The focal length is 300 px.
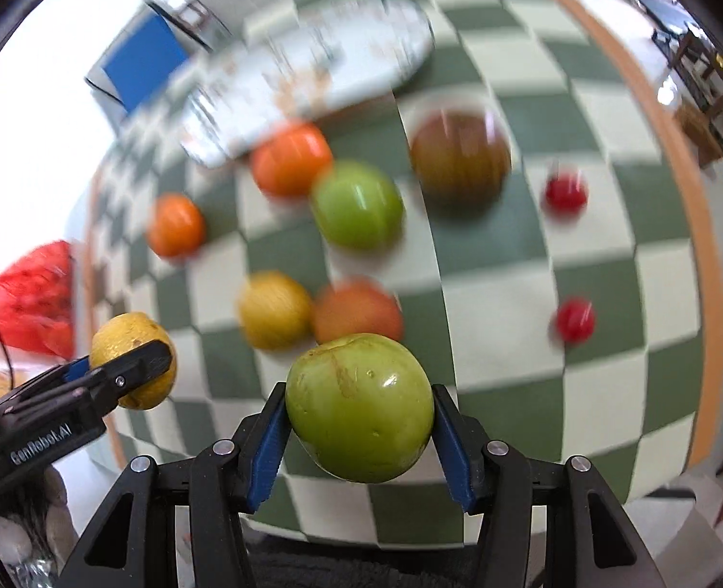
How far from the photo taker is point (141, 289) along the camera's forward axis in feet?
1.020

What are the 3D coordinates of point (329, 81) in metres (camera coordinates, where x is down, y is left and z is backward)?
(-0.198, 0.028, -0.222)

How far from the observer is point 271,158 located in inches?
7.52

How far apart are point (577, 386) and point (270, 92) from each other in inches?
14.79

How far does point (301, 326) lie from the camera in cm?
18.8

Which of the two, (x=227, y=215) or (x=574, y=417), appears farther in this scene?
(x=227, y=215)

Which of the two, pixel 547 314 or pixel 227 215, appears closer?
pixel 547 314

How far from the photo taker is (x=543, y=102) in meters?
0.171

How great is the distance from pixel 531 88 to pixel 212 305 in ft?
1.157

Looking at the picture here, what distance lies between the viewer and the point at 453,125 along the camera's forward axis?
143mm

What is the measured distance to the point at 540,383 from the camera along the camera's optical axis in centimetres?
17.2

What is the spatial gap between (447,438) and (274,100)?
30.9cm

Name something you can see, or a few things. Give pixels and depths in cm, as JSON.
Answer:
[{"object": "green apple", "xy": [358, 408], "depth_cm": 7.7}]

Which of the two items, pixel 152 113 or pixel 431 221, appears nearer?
pixel 431 221

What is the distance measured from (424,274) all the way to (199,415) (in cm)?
27.4

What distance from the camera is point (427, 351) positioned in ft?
0.652

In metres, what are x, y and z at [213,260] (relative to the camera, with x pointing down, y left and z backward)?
(-0.034, 0.144, -0.264)

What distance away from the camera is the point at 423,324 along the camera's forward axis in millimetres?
200
